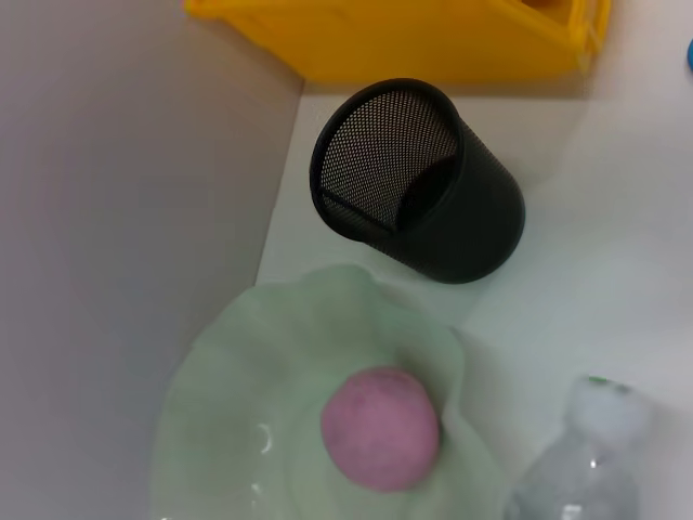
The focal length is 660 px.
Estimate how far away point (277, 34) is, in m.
0.401
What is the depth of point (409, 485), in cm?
33.8
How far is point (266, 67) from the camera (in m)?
0.454
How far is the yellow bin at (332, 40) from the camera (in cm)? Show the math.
Real span ~ 20.7 cm
Opposite edges: (255, 41), (601, 41)
Span in the image = 601 - 255 = 346 px
Distance from the camera = focal length * real span / span in the image = 660 * 20.7 / 346 = 39.5 cm
